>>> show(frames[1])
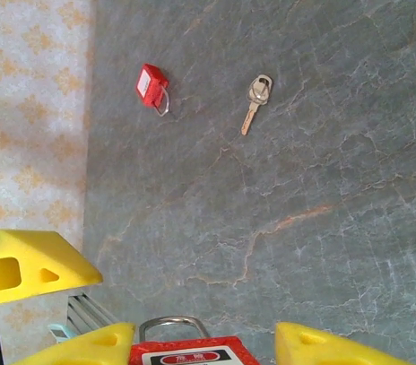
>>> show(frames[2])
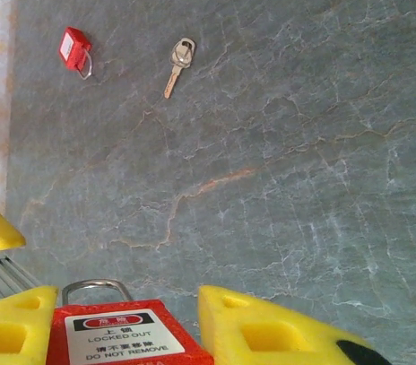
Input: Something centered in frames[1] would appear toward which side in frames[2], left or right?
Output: left
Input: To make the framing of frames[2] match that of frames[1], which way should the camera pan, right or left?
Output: left
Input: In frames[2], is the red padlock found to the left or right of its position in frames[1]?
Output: left
